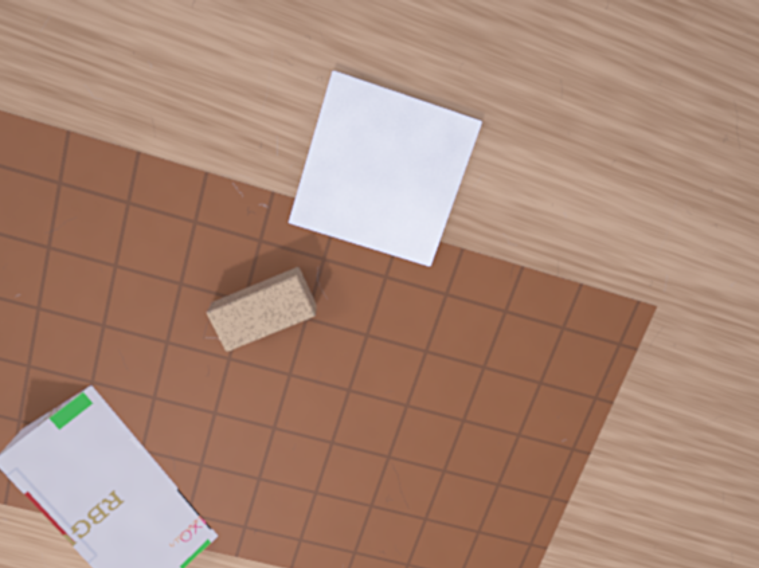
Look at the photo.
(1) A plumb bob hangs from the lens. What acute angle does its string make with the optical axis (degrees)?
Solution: Roughly 16 degrees.
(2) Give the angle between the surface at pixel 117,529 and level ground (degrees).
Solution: Roughly 36 degrees.
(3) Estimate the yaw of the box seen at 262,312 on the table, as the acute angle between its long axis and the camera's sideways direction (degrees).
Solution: Roughly 22 degrees.
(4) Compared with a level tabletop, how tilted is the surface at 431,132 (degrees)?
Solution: Roughly 0 degrees.
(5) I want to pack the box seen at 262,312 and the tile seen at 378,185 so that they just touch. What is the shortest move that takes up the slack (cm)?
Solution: Roughly 2.2 cm.
